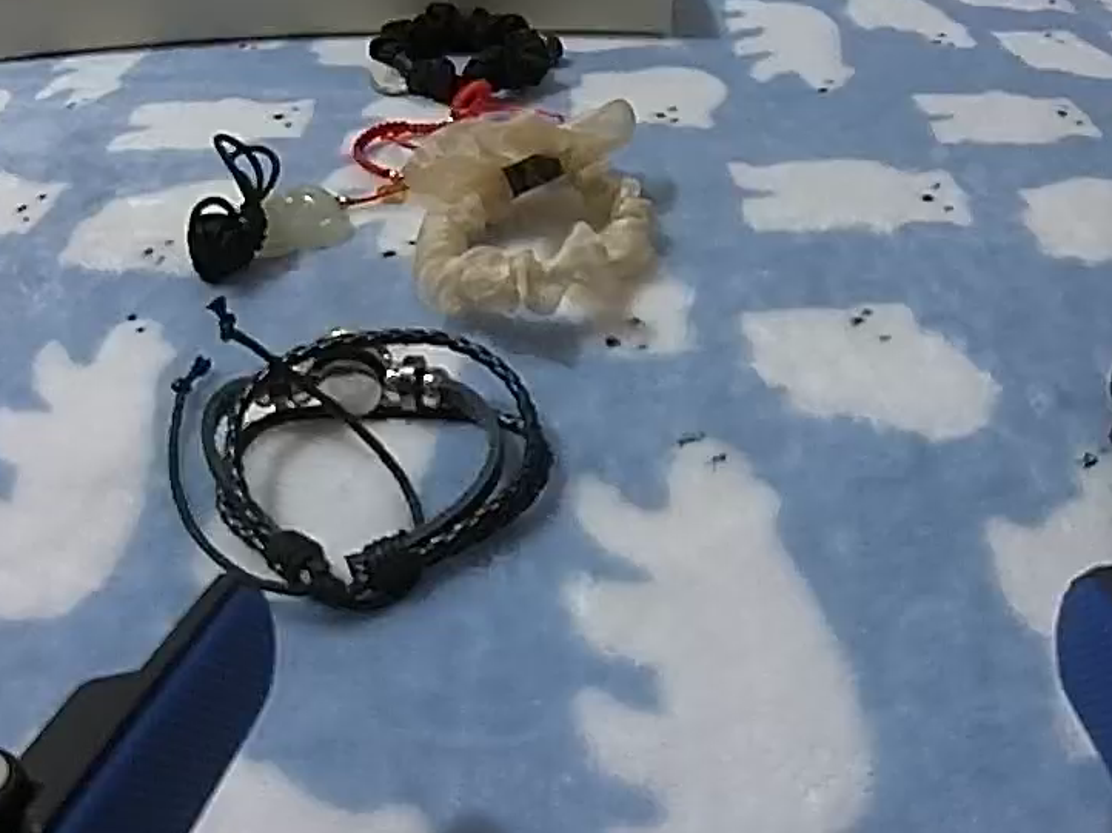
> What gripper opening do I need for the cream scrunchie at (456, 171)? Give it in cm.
6.1
